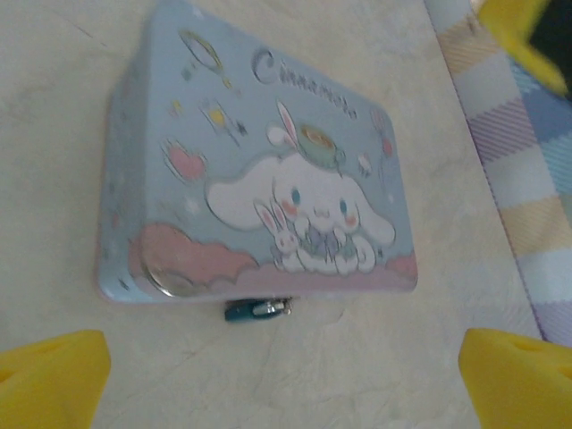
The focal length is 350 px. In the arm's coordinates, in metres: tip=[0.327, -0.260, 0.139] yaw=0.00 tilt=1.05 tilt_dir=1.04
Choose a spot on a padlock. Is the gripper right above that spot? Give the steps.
Padlock: pixel (257, 309)
Spot straight below the gripper: (131, 353)
Error right in the image ~ 0.055 m
Error up in the image ~ 0.023 m
Image right, in the arm's axes = (cos(yaw), sin(yaw)) = (cos(0.00), sin(0.00)) = (1.000, 0.000)
Image up, in the arm's axes = (-sin(yaw), cos(yaw)) = (0.000, 1.000)
Move = error right * image right + error up * image up = 0.055 * (1.000, 0.000) + 0.023 * (0.000, 1.000) = (0.055, 0.023) m
New position = tip + move = (0.327, -0.260) + (0.055, 0.023) = (0.382, -0.237) m
Length of the move = sqrt(0.055**2 + 0.023**2) = 0.060 m
Lined up (within 0.02 m)? 0.060 >= 0.02, so no
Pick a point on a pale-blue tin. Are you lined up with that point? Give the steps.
Pale-blue tin: pixel (259, 179)
Spot straight below the gripper: (131, 353)
Error right in the image ~ 0.018 m
Error up in the image ~ 0.071 m
Image right, in the arm's axes = (cos(yaw), sin(yaw)) = (cos(0.00), sin(0.00)) = (1.000, 0.000)
Image up, in the arm's axes = (-sin(yaw), cos(yaw)) = (0.000, 1.000)
Move = error right * image right + error up * image up = 0.018 * (1.000, 0.000) + 0.071 * (0.000, 1.000) = (0.018, 0.071) m
New position = tip + move = (0.327, -0.260) + (0.018, 0.071) = (0.345, -0.189) m
Length of the move = sqrt(0.018**2 + 0.071**2) = 0.073 m
Lined up (within 0.02 m)? 0.073 >= 0.02, so no
